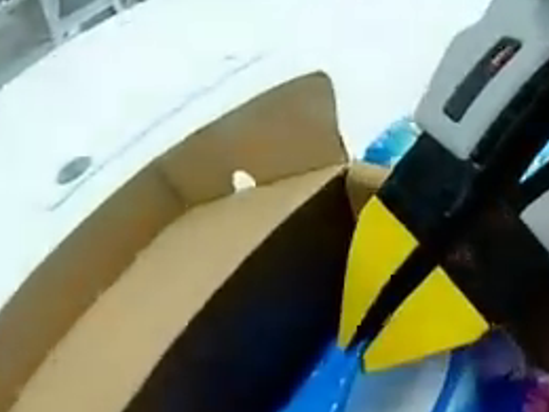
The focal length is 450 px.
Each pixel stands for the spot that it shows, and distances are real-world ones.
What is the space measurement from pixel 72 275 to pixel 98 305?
0.026 m

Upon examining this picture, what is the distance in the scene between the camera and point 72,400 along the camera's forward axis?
0.466 ft

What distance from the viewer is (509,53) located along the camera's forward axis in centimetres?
9.4

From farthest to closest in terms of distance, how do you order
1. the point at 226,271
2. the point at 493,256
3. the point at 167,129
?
1. the point at 167,129
2. the point at 226,271
3. the point at 493,256

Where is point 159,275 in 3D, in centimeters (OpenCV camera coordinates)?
(-5.1, 2.7, 18.9)

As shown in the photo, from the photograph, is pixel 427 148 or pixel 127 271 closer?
pixel 427 148

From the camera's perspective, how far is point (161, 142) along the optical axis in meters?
0.387

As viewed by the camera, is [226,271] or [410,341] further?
[226,271]

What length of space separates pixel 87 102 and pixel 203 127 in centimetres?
37.1

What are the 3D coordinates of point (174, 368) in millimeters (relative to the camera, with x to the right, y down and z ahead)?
(-30, 42, 118)

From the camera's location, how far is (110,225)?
0.257 metres

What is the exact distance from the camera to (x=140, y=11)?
866mm

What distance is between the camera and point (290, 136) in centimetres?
18.4

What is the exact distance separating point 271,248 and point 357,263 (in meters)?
0.031

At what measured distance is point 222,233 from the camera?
0.176 meters

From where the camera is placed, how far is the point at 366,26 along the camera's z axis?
0.527 meters

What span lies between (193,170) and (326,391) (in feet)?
0.527

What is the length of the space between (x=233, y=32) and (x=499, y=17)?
53.4cm

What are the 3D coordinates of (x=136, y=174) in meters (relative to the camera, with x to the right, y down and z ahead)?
(-0.087, -0.023, 0.269)

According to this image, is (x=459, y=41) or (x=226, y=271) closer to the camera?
(x=459, y=41)

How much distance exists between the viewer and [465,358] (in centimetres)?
12.3

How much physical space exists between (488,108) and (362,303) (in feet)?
0.204

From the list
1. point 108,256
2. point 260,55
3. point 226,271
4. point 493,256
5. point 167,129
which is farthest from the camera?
point 260,55
